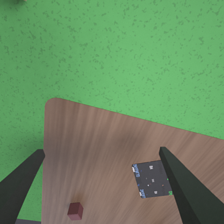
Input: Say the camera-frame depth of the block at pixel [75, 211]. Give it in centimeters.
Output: Looking through the camera, the block at pixel [75, 211] is about 22.3 cm away.
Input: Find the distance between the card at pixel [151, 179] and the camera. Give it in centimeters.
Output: The distance between the lens and the card at pixel [151, 179] is 19.7 cm.
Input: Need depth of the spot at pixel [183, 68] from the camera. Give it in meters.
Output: In camera coordinates, the spot at pixel [183, 68] has a depth of 0.118 m.
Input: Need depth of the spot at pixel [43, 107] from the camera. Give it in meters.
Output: The spot at pixel [43, 107] has a depth from the camera of 0.141 m.
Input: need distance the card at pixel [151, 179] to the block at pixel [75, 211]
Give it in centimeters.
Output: The block at pixel [75, 211] lies at a distance from the card at pixel [151, 179] of about 13.8 cm.
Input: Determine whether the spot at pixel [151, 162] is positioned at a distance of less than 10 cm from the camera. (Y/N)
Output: N.
